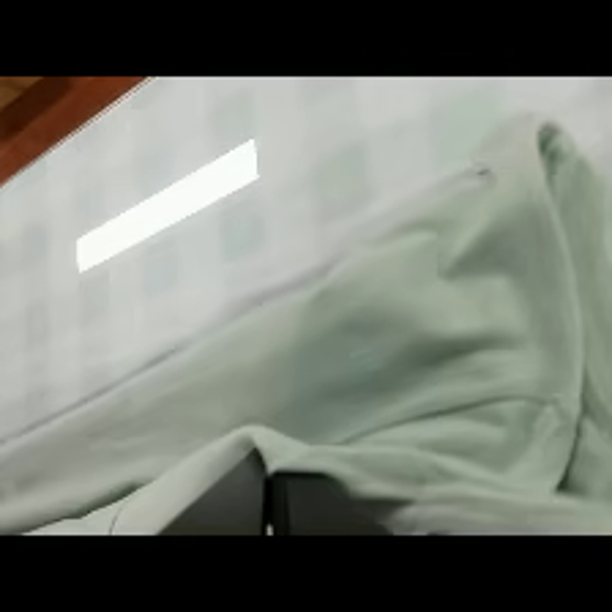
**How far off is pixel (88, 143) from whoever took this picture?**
around 56.1 centimeters

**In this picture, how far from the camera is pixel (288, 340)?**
around 38.4 centimeters

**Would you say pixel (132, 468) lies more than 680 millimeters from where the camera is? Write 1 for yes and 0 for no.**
0

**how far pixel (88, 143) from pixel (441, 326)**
around 38.1 centimeters

